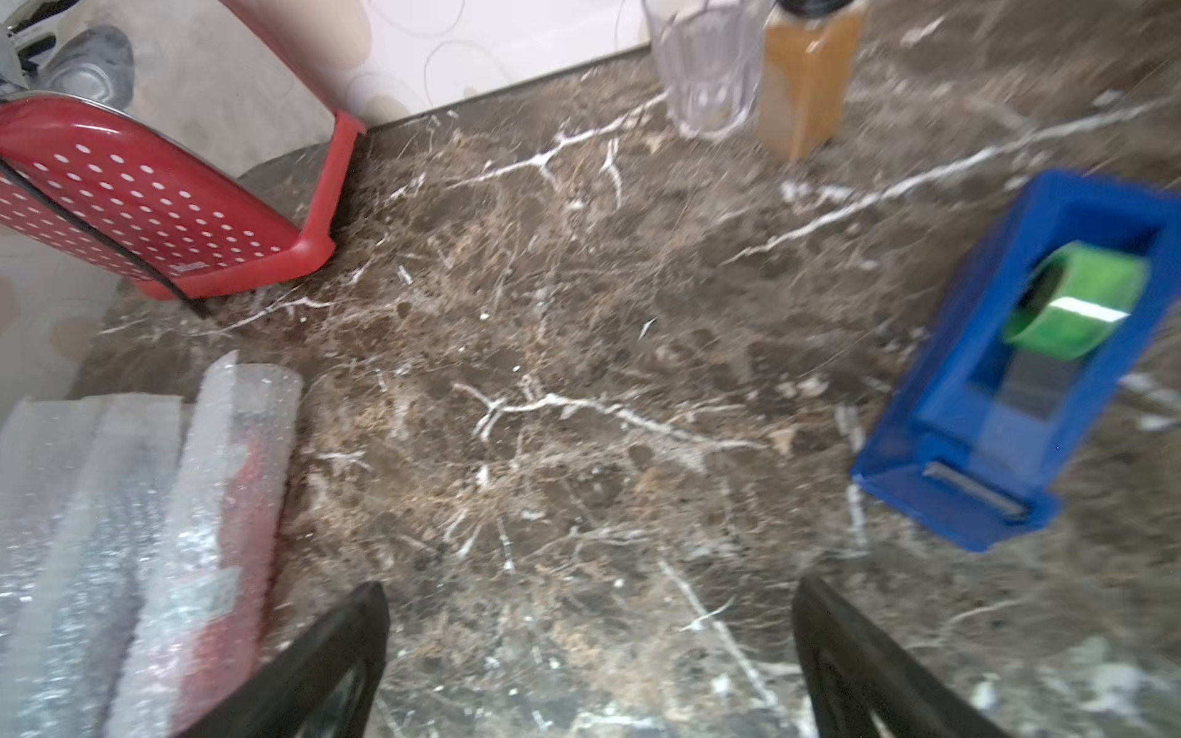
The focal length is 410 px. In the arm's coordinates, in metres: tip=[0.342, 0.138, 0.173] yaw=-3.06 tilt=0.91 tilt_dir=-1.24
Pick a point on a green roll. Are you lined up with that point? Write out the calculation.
Green roll: at (1076, 270)
Spot straight below the gripper: (675, 577)
Gap right in the image ≈ 0.173 m
Gap up in the image ≈ 0.107 m
Image right, in the arm's axes = (cos(yaw), sin(yaw)) = (cos(-3.06), sin(-3.06)) = (-0.997, -0.082)
Image up, in the arm's axes = (-sin(yaw), cos(yaw)) = (0.082, -0.997)
Move = gap right × image right + gap up × image up = 0.173 × (-0.997, -0.082) + 0.107 × (0.082, -0.997) = (-0.164, -0.121) m
Target = tip + move = (0.342, 0.138) + (-0.164, -0.121) = (0.178, 0.017) m
Distance to move = √((-0.164)² + (-0.121)²) = 0.204 m
Lined up (within 0.02 m)? 0.204 ≥ 0.02, so no
